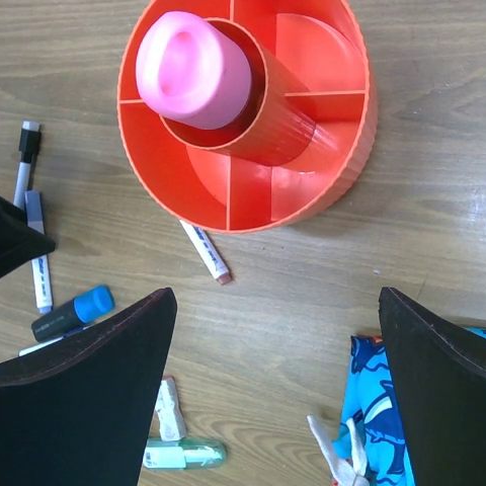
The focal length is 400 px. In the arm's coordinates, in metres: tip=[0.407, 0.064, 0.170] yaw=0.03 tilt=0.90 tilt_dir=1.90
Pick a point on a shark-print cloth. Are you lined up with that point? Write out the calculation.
Shark-print cloth: pixel (371, 397)
Going straight down, the gripper lands at: (357, 266)
Offset right in the picture: about 0.015 m
Offset up in the picture: about -0.083 m
Picture right, in the arm's axes = (cos(yaw), sin(yaw)) = (cos(0.03), sin(0.03)) = (1.000, 0.030)
Picture up, in the arm's axes = (-sin(yaw), cos(yaw)) = (-0.030, 1.000)
Move = offset right * picture right + offset up * picture up = 0.015 * (1.000, 0.030) + (-0.083) * (-0.030, 1.000) = (0.017, -0.083) m
New position = tip + move = (0.407, 0.064) + (0.017, -0.083) = (0.424, -0.019) m
Distance to move = sqrt(0.017^2 + (-0.083)^2) = 0.085 m
Lined up (within 0.02 m)? 0.085 >= 0.02, so no
